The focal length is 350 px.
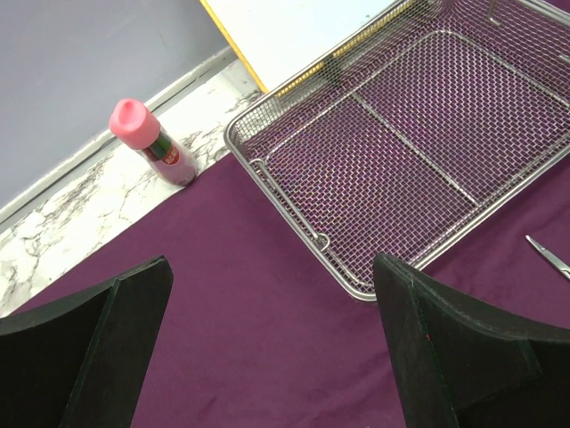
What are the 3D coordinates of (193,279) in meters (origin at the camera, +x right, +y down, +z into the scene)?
(-0.109, 0.070, 0.400)

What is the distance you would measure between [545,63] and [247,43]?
342mm

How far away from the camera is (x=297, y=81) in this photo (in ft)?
1.38

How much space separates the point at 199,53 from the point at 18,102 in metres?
0.24

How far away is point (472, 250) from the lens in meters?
0.35

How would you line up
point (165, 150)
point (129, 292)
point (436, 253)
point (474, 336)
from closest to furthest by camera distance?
point (474, 336) → point (129, 292) → point (436, 253) → point (165, 150)

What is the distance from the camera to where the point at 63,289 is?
432 mm

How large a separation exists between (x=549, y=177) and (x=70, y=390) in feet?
1.41

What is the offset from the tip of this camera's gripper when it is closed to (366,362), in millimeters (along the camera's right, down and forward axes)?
(82, 118, 181)

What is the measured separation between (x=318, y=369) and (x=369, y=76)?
0.36m

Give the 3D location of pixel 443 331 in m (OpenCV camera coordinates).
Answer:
(0.038, 0.027, 0.085)

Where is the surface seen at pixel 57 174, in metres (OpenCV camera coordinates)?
(-0.343, -0.066, 0.513)

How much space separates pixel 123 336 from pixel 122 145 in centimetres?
46.2

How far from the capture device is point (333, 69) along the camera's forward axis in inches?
17.25

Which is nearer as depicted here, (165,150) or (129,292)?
(129,292)

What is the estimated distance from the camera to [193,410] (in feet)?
1.14

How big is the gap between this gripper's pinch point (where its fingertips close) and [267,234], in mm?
252

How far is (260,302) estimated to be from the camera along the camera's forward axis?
0.37 metres

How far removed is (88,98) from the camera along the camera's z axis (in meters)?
0.47

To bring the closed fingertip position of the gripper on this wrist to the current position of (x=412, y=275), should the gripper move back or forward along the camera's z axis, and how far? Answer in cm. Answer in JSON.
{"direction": "back", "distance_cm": 3.6}

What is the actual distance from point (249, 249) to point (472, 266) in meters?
0.23

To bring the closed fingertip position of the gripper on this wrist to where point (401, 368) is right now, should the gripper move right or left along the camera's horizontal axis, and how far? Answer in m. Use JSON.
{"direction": "right", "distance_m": 0.045}

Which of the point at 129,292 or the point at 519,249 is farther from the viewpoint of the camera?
the point at 519,249

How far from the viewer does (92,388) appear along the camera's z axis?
8.8cm

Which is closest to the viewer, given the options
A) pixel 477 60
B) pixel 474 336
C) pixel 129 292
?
pixel 474 336

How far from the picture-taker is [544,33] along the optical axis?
0.36 metres

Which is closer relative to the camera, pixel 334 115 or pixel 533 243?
pixel 533 243
